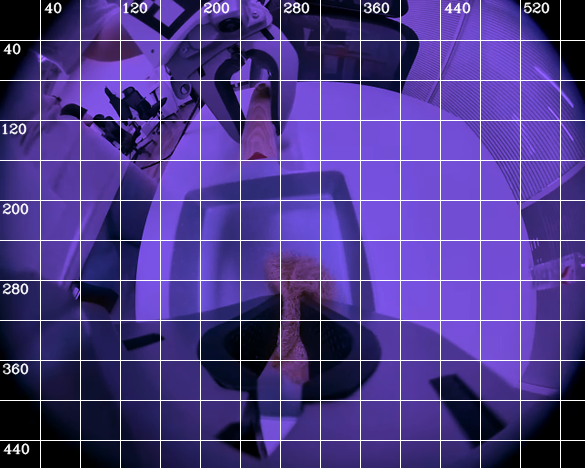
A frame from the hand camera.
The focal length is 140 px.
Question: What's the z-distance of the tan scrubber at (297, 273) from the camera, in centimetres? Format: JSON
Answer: {"value_cm": 11.0}

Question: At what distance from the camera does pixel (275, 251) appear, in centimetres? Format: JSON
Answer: {"value_cm": 12.4}

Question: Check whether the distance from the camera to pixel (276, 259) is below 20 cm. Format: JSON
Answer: {"value": true}

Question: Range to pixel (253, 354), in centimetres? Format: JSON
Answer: {"value_cm": 6.5}

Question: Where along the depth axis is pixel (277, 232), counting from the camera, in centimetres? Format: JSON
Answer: {"value_cm": 12.9}

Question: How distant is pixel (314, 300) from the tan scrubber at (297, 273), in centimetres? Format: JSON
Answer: {"value_cm": 2.5}

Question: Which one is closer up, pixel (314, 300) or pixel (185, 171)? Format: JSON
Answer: {"value": "pixel (314, 300)"}

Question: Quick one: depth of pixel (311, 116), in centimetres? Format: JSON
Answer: {"value_cm": 18.7}

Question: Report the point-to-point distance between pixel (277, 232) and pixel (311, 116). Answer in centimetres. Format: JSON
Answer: {"value_cm": 20.2}

